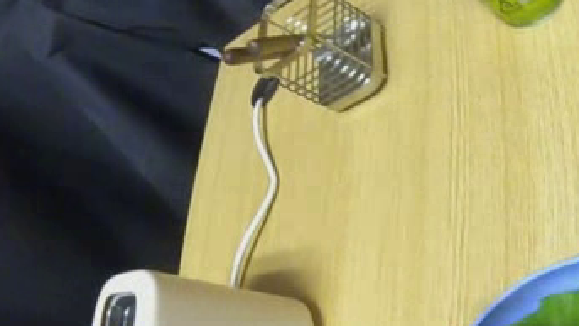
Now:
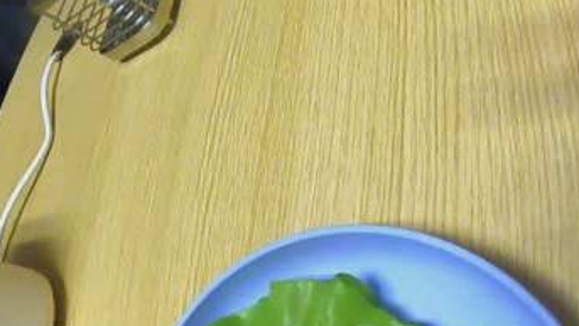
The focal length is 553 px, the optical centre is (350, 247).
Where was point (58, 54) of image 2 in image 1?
[260, 102]
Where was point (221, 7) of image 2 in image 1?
[434, 65]
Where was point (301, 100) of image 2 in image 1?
[534, 149]
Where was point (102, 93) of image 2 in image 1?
[325, 140]
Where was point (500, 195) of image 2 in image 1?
out of view
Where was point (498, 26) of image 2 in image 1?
out of view
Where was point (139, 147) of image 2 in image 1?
[383, 188]
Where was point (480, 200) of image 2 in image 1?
out of view
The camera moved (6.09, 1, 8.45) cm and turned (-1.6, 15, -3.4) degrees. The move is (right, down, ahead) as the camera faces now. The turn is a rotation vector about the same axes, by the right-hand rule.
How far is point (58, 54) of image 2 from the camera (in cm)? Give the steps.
Match in image 1: (260, 102)
Lens distortion: too large to triangulate
Depth by eye ≈ 51.4 cm
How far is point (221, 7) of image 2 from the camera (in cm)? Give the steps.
Match in image 1: (434, 65)
Lens distortion: too large to triangulate
Depth by eye ≈ 37.0 cm
